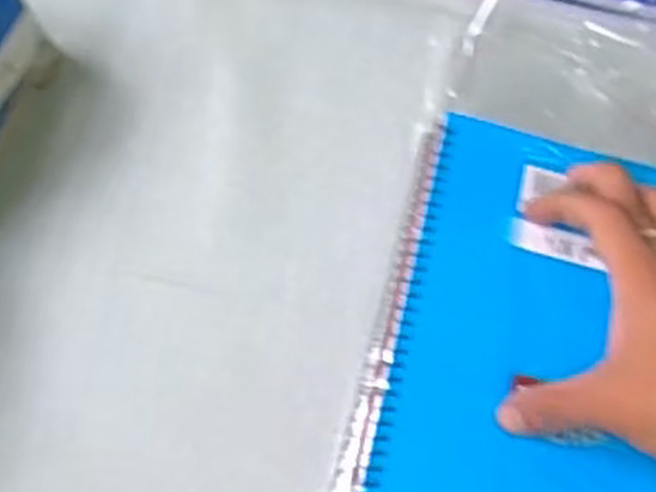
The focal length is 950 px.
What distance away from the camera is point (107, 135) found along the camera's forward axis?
49.1 cm

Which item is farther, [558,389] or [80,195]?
[80,195]

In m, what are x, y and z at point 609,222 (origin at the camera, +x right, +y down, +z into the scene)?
(0.115, -0.010, 0.402)

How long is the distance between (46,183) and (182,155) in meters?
0.072

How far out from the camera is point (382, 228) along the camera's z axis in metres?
0.494

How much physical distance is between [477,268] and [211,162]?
0.495 feet

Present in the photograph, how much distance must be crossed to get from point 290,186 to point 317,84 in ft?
0.197

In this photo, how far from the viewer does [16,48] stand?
0.453 m

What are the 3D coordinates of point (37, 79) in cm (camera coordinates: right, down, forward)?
(-15.4, -8.8, 48.8)

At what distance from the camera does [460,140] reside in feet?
1.481

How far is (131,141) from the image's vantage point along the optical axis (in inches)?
19.31

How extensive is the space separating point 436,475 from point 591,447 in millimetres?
67

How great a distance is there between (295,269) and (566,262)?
13.2 centimetres

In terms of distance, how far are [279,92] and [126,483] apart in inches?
8.44

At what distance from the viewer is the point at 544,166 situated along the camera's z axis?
450mm

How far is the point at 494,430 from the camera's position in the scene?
0.414 m

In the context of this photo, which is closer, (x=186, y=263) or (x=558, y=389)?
(x=558, y=389)

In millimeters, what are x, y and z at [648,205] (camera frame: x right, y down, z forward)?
(139, -19, 429)

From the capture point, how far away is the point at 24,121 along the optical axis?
0.484 metres

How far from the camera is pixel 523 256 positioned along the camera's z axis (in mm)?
436
